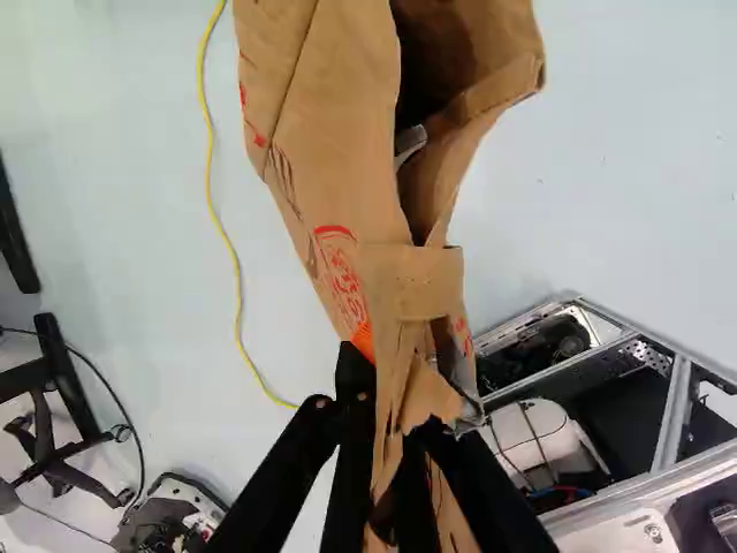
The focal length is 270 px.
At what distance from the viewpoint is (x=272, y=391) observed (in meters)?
0.99

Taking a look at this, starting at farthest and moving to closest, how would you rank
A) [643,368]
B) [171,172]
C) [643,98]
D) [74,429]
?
[74,429] → [171,172] → [643,98] → [643,368]

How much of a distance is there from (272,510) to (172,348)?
3.897 feet

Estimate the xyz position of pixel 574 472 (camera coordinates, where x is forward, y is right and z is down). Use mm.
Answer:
(399, 286, 271)

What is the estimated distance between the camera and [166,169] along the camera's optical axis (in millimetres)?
847

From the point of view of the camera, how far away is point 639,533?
0.28 meters

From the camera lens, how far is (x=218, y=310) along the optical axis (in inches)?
37.00

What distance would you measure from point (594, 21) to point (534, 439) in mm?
915

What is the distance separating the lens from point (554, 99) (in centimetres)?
66.5

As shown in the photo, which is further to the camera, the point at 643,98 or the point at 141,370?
the point at 141,370

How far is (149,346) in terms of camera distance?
1021 millimetres

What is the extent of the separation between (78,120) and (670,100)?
1.70 meters

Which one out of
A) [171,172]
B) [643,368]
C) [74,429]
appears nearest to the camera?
[643,368]

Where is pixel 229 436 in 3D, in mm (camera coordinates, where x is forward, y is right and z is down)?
(1062, -586, 572)

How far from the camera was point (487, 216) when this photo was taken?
753 mm

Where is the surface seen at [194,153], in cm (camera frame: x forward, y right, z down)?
(82.3, -56.4, -41.1)

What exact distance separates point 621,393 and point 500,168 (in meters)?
0.57

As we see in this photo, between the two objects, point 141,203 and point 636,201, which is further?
point 141,203

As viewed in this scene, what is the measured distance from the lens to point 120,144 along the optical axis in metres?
0.85

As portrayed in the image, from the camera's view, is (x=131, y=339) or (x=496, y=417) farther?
(x=131, y=339)

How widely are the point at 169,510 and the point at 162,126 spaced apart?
1389mm

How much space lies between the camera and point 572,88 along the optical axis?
25.71 inches

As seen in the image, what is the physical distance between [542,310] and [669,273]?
36.0cm
